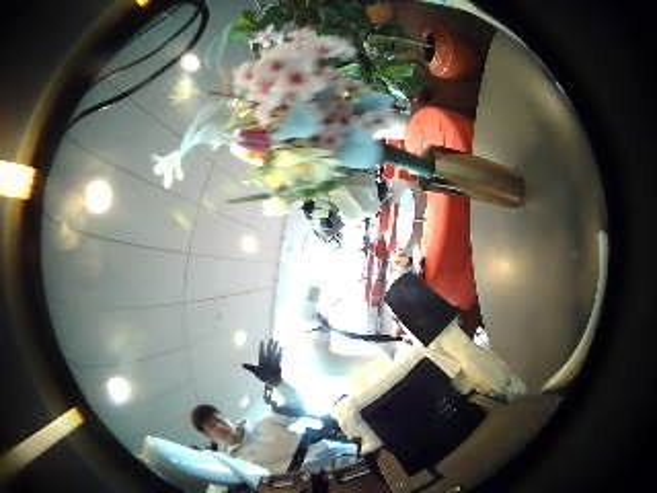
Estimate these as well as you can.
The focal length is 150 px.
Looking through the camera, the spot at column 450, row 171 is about 227 millimetres away.
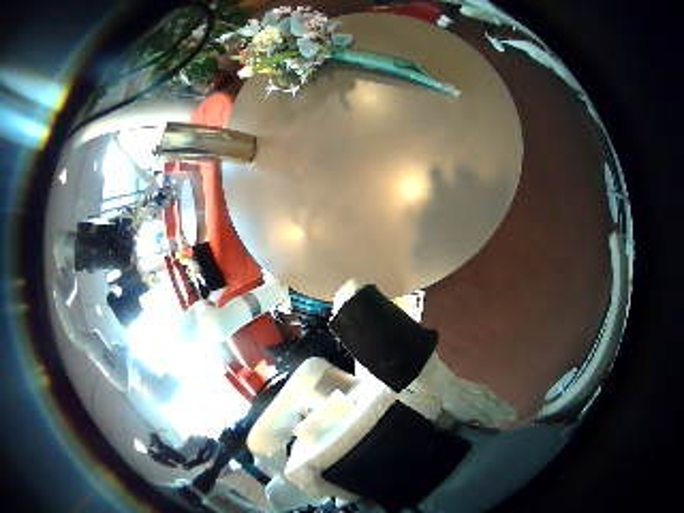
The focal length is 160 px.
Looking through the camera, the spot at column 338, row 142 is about 295 millimetres away.
